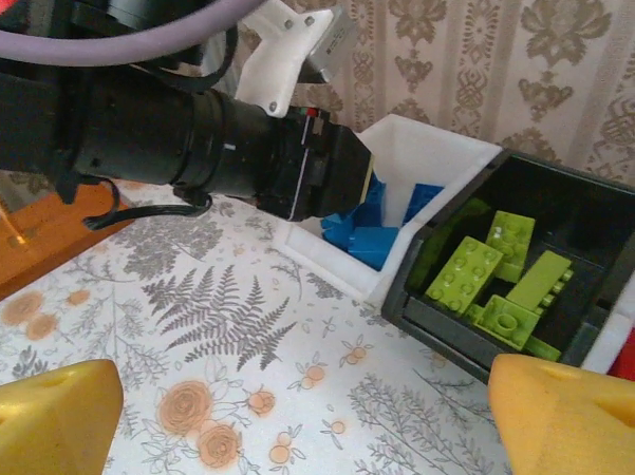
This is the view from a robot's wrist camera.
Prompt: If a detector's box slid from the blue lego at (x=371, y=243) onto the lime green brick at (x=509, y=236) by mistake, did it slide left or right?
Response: right

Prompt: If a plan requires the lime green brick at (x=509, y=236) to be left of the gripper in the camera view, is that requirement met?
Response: no

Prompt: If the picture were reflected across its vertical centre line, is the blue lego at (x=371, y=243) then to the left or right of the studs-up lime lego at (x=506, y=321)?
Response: right

